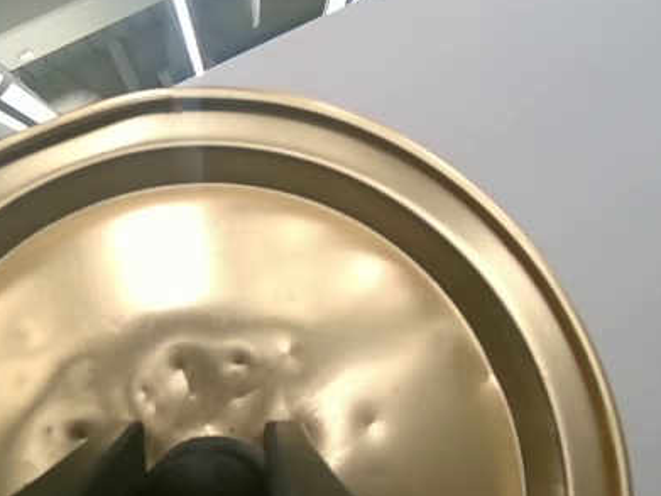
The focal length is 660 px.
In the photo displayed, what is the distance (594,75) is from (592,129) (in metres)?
0.038

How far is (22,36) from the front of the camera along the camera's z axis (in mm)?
2343

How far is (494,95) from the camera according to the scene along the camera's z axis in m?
0.446

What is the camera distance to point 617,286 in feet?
1.351

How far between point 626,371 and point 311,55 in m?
0.285

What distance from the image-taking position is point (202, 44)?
2868 mm

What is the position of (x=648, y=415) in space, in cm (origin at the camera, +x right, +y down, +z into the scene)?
(19.3, 10.2, 41.0)

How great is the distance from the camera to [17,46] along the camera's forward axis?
94.14 inches

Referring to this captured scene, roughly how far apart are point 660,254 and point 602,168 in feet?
0.208

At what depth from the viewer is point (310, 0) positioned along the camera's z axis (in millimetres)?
2913

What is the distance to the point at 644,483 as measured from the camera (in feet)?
1.329

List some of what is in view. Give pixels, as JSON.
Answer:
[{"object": "golden lid", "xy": [232, 271]}]

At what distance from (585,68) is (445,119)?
9.9 cm

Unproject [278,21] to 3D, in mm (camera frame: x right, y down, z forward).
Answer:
(-231, -982, 2900)

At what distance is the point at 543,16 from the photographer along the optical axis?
1.516 ft
